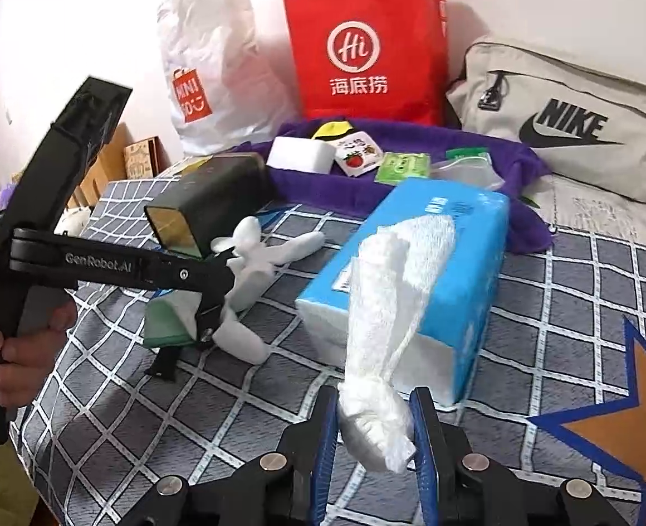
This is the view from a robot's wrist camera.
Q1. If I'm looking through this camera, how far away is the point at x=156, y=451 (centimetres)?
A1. Roughly 17.7 cm.

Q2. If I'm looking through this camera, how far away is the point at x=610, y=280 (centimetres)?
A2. Roughly 20.4 cm.

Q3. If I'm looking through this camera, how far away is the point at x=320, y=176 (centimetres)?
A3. Roughly 34.0 cm.

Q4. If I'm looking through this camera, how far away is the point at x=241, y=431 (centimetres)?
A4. Roughly 18.0 cm.

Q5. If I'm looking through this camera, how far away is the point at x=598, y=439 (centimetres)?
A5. Roughly 12.1 cm.

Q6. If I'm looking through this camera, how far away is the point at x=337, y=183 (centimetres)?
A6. Roughly 33.0 cm.

